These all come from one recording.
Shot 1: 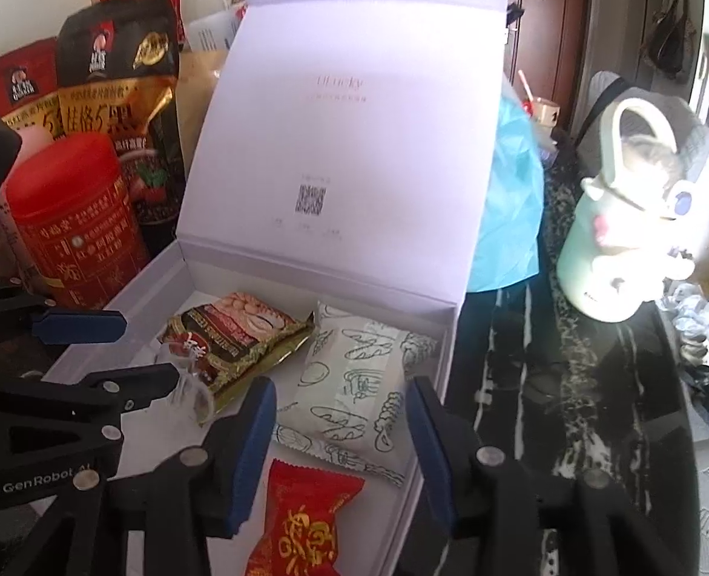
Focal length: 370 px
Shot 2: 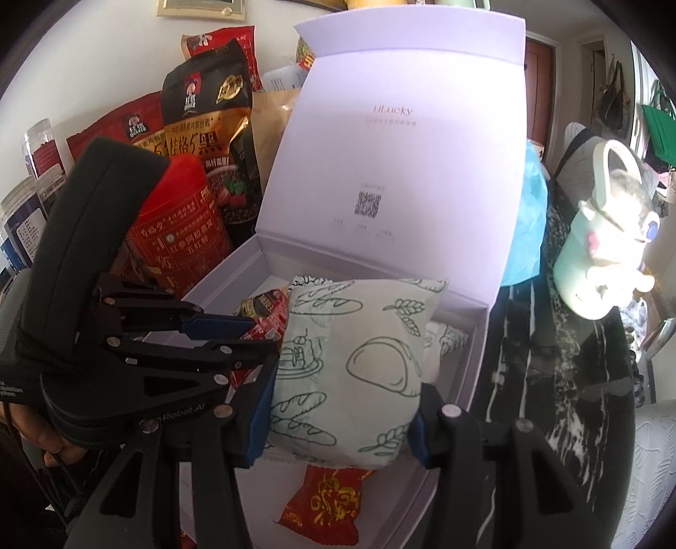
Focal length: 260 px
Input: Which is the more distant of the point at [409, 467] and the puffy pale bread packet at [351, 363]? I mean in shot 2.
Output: The point at [409, 467].
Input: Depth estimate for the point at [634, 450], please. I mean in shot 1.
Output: About 19.7 centimetres.
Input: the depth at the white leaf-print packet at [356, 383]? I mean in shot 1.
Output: About 19.3 centimetres.
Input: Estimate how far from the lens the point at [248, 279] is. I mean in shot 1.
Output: About 27.4 centimetres.
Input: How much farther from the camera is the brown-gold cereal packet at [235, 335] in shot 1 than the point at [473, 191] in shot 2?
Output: 7.6 centimetres.
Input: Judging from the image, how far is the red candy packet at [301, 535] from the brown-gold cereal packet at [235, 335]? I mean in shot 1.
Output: About 13.2 centimetres.
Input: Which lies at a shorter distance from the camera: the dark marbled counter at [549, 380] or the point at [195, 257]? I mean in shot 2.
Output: The dark marbled counter at [549, 380].
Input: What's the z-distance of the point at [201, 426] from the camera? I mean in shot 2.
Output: About 6.7 centimetres.
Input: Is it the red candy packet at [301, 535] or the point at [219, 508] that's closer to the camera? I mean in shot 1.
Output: The point at [219, 508].
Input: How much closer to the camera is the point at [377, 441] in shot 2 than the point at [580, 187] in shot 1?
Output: 44.1 centimetres.
